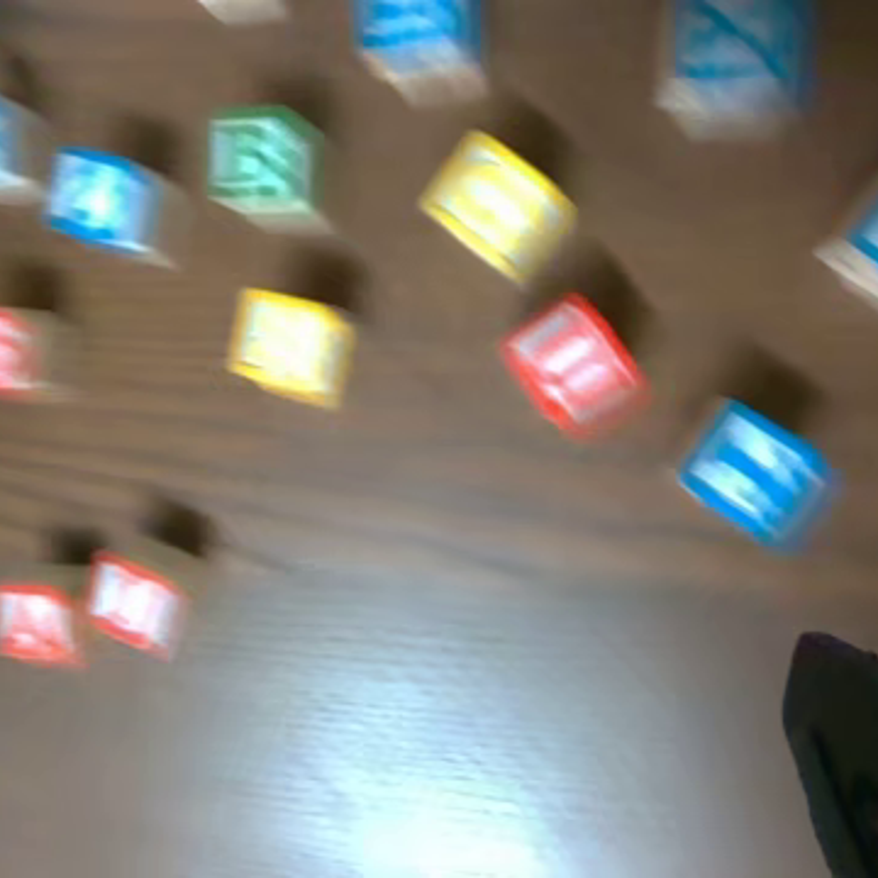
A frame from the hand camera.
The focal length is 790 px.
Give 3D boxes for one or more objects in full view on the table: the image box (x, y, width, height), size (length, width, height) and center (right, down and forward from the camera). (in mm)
red block: [502, 295, 144, 144], [43, 32, 31], [45, -22, 266] mm
yellow block: [419, 132, 157, 151], [41, 30, 32], [21, -75, 265] mm
green block: [207, 107, 112, 113], [32, 32, 31], [-60, -95, 275] mm
yellow block: [227, 288, 127, 119], [47, 36, 31], [-58, -34, 280] mm
blue block: [49, 149, 112, 105], [33, 31, 31], [-121, -87, 285] mm

